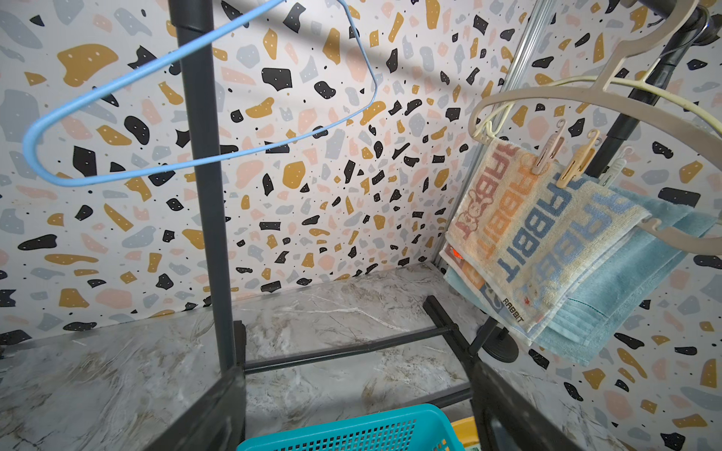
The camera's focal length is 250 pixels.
(1) Distance of the RABBIT towel at (535, 230) relative to the light-blue terry towel at (629, 274)? A rough figure will do.
Solution: That's roughly 12 cm.
(2) In the actual world, point (270, 304) is how far from point (244, 214)? A rough figure will do.
Solution: Roughly 25 cm in a straight line.
(3) Tell me the distance from the camera to the RABBIT towel at (535, 230). A rough figure will do.
Solution: 41 cm.
(4) Tell me how far into the scene the light-blue terry towel at (629, 274) sits, measured from the camera. A rough figure will do.
Solution: Roughly 34 cm.
